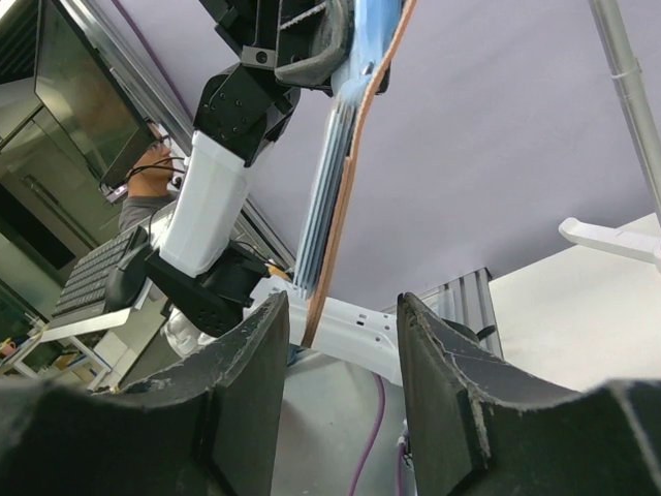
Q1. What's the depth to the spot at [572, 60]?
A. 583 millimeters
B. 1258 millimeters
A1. A

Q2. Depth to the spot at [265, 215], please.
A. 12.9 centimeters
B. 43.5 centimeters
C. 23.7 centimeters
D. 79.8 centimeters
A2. D

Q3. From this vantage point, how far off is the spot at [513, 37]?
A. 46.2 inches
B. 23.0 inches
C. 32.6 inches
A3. B

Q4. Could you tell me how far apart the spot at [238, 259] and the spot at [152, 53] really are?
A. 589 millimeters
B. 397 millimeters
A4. B

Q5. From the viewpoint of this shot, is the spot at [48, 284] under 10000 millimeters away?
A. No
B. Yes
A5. B

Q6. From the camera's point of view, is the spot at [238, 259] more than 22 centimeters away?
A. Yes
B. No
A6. A

